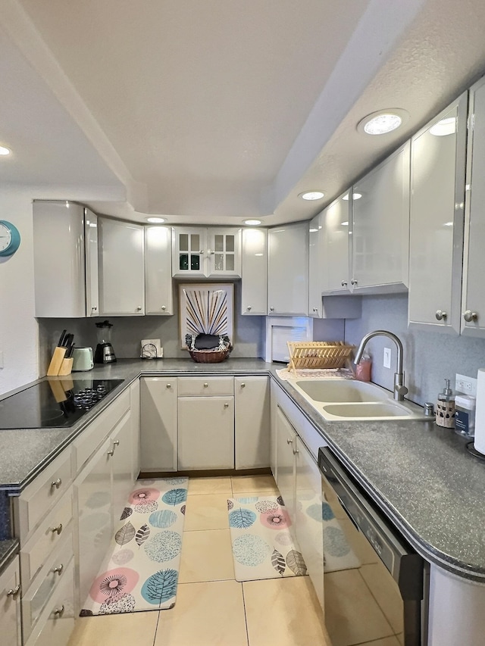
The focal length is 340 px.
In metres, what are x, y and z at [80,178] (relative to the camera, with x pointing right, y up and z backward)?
(-1.01, 0.90, -2.10)

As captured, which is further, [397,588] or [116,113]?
[116,113]

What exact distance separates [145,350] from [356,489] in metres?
2.51

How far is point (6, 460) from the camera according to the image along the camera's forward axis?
1145 mm

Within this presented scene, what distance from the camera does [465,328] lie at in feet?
3.43

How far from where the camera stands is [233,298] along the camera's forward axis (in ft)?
10.7

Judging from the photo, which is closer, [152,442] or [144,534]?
[144,534]

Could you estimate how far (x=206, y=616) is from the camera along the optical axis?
1.53 metres

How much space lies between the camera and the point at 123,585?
1696 mm

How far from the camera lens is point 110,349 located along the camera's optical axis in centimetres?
304

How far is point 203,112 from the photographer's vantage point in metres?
1.67

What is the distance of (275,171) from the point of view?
2398 millimetres

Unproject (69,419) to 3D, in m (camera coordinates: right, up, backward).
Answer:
(-0.78, -0.44, -1.52)

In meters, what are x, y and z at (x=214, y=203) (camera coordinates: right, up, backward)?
(-0.24, 0.99, -2.79)

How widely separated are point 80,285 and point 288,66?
1.87m

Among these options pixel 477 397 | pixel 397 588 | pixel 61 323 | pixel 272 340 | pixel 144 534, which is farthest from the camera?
pixel 272 340

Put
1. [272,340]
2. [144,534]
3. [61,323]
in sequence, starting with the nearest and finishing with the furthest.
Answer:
[144,534] < [61,323] < [272,340]

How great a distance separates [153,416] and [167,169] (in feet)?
6.14

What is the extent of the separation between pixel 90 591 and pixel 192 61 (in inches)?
96.3

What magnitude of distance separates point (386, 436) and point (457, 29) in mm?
1282

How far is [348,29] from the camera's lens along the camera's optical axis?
1.16 meters

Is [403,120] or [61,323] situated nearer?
[403,120]

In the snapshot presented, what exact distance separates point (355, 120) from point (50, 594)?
207 cm
